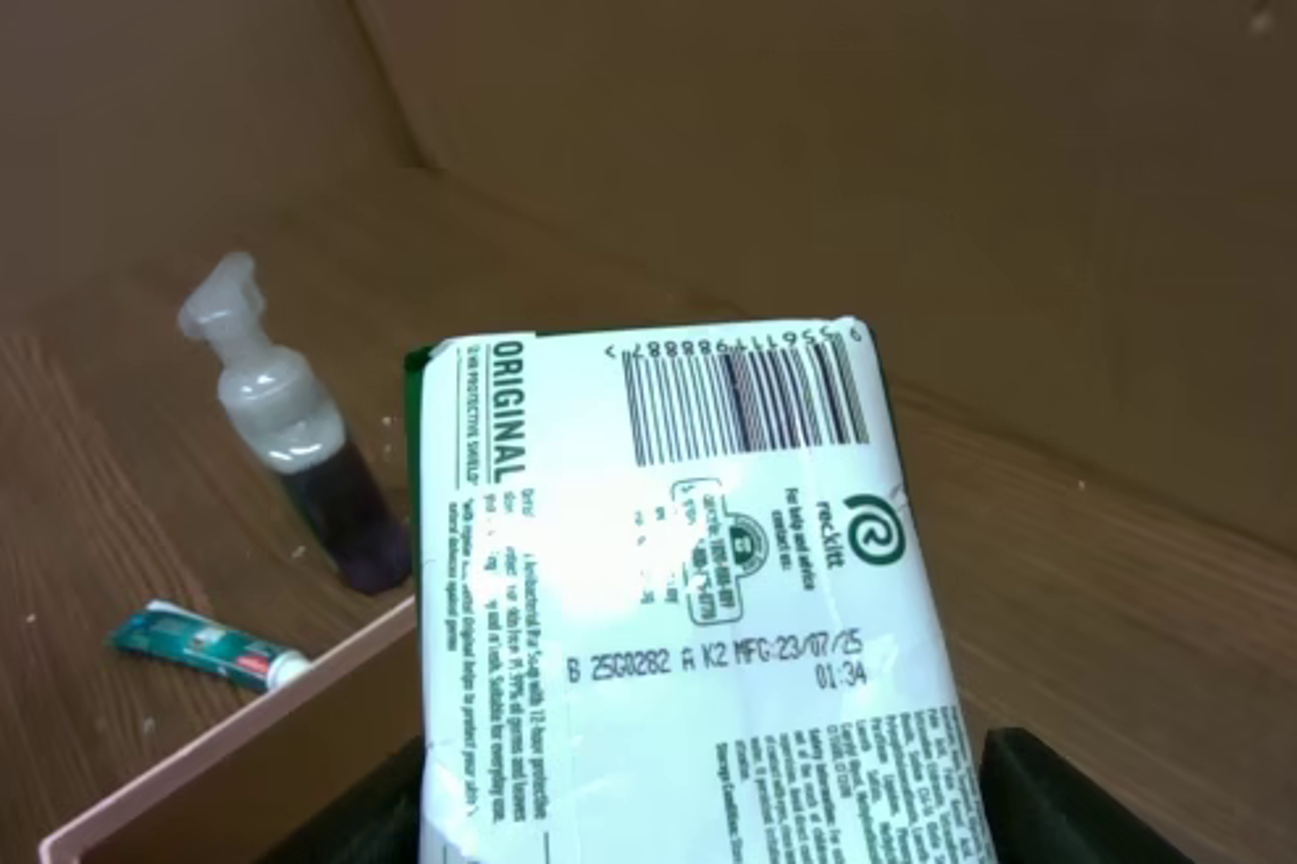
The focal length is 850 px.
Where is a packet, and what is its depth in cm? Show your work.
Location: (697, 786)
Endpoints: (423, 641), (937, 630)
Size in the image = sqrt((937 - 423)**2 + (641 - 630)**2) = 514 px
Actual size ~ 4.8 cm
Distance = focal length * actual size / size in the image = 850 * 4.8 / 514 = 7.9 cm
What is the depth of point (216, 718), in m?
0.414
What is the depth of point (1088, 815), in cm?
7.0
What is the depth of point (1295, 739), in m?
0.343
